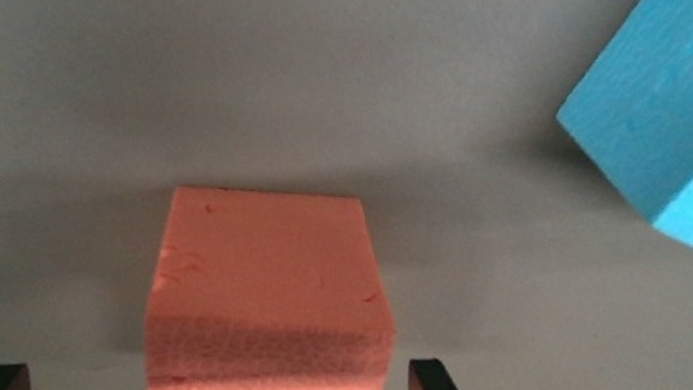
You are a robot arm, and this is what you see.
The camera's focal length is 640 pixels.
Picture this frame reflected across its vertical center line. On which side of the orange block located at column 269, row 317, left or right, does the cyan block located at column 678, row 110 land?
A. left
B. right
A. left
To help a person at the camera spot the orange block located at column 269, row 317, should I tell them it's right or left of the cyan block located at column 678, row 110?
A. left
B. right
A. left
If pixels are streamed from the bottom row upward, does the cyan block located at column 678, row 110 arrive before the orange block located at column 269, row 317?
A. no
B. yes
A. no
